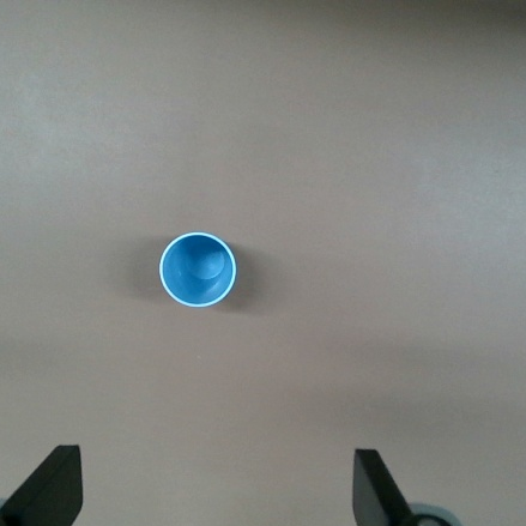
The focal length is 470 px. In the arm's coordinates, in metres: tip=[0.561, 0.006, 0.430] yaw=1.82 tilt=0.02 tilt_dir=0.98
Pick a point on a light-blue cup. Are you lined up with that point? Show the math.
Light-blue cup: at (197, 266)
Going straight down, the gripper lands at: (235, 292)
Error right in the picture ≈ -0.047 m
Error up in the picture ≈ 0.034 m
Picture right, in the arm's axes = (cos(yaw), sin(yaw)) = (cos(1.82), sin(1.82)) = (-0.247, 0.969)
Picture up, in the arm's axes = (-sin(yaw), cos(yaw)) = (-0.969, -0.247)
Move = error right · picture right + error up · picture up = -0.047 · (-0.247, 0.969) + 0.034 · (-0.969, -0.247) = (-0.021, -0.054) m
New position = tip + move = (0.561, 0.006) + (-0.021, -0.054) = (0.540, -0.048) m
Distance to move = √((-0.021)² + (-0.054)²) = 0.058 m
Lined up (within 0.02 m)? 0.058 ≥ 0.02, so no
